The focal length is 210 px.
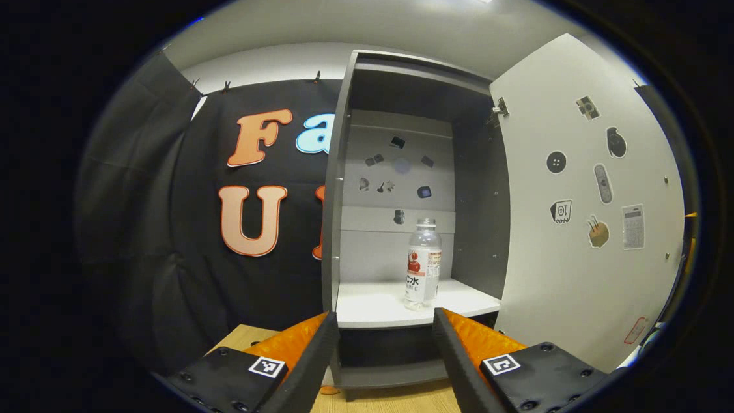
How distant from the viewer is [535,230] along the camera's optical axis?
0.270m

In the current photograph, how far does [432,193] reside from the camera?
24.23 inches

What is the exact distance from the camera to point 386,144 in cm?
63.0

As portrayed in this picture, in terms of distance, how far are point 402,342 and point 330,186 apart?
0.513 m

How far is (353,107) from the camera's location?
0.612 meters

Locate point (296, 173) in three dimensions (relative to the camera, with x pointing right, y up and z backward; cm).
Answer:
(-27.3, 14.5, -75.9)

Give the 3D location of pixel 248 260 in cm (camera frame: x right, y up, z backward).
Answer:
(-46.2, -22.7, -68.5)

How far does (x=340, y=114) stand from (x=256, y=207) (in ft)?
1.894

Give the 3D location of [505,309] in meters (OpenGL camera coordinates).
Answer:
(0.268, -0.227, -0.293)

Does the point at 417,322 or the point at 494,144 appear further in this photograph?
the point at 494,144

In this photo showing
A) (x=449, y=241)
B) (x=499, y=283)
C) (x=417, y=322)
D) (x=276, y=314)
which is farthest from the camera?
(x=276, y=314)

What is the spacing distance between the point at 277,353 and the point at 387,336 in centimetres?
56.3

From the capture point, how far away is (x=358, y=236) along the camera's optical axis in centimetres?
57.5

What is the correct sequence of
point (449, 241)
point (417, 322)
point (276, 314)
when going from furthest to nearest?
point (276, 314)
point (449, 241)
point (417, 322)

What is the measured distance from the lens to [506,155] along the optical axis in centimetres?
36.4

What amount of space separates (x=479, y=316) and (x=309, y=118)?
99.7 centimetres

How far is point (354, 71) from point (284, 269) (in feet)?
2.407

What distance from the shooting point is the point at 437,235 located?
14.35 inches

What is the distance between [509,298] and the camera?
0.292 metres

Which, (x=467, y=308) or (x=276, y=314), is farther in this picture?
(x=276, y=314)

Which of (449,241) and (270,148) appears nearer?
(449,241)

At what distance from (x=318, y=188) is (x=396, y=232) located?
1.159ft

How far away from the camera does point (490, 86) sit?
1.258 feet
